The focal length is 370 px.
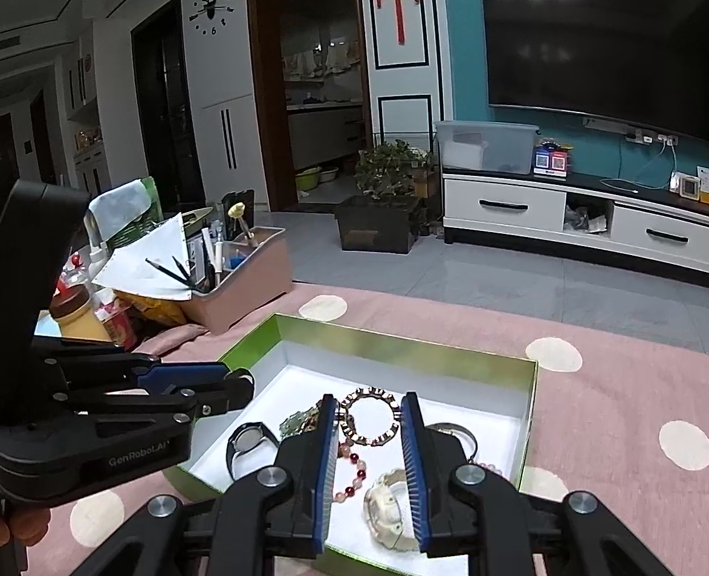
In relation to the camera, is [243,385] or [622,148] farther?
[622,148]

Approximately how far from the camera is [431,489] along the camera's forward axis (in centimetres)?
7.1

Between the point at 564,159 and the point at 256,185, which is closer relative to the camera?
the point at 564,159

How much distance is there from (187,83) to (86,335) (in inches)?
122.71

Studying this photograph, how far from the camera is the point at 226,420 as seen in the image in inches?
13.62

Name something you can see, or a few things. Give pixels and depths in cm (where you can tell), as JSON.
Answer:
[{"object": "black watch", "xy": [251, 444], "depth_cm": 32.1}, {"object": "studded metal bracelet", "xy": [370, 414]}, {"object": "box", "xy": [529, 402]}]

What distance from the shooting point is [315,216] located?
8.513 feet

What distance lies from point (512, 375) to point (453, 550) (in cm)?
27.3

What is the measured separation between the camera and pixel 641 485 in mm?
219

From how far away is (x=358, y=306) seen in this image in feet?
1.799

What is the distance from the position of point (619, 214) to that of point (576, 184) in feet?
0.819

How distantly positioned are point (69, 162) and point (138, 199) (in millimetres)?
4225

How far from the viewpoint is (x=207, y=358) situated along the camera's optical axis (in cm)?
46.8

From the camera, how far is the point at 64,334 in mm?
366

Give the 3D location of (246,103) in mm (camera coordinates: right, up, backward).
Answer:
(-822, 1398, -2477)

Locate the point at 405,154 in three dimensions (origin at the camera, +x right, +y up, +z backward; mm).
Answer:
(266, 722, -1903)

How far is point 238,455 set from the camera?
317mm

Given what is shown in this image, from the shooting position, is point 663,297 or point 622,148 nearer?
point 663,297
